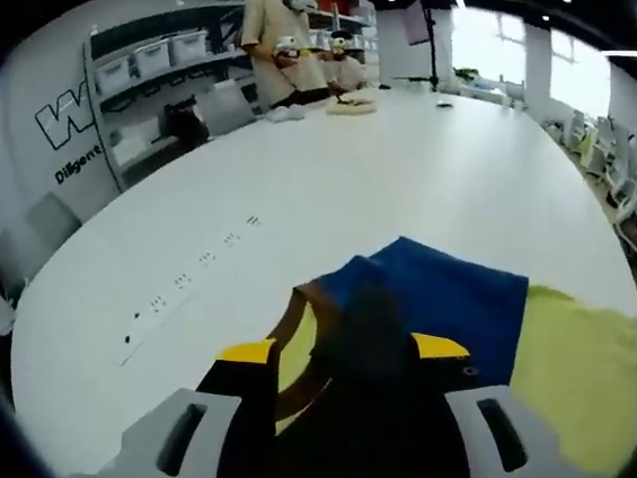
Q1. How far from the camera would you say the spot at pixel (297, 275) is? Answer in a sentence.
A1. The depth at the spot at pixel (297, 275) is 9.2 inches.

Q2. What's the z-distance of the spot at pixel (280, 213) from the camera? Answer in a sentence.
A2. The depth at the spot at pixel (280, 213) is 12.7 inches.

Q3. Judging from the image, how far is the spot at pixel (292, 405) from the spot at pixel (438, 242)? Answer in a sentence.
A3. The straight-line distance between the spot at pixel (292, 405) and the spot at pixel (438, 242) is 8.4 inches.

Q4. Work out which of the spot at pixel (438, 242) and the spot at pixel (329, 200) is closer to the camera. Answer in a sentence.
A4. Of the spot at pixel (329, 200) and the spot at pixel (438, 242), the one nearer the lens is the spot at pixel (438, 242).

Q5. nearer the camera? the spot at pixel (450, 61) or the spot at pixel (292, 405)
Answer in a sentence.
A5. When the spot at pixel (450, 61) and the spot at pixel (292, 405) are compared by distance to the camera, the closer is the spot at pixel (292, 405).

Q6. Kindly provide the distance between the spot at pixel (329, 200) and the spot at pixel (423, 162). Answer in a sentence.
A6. The spot at pixel (423, 162) lies at a distance from the spot at pixel (329, 200) of about 8.2 inches.

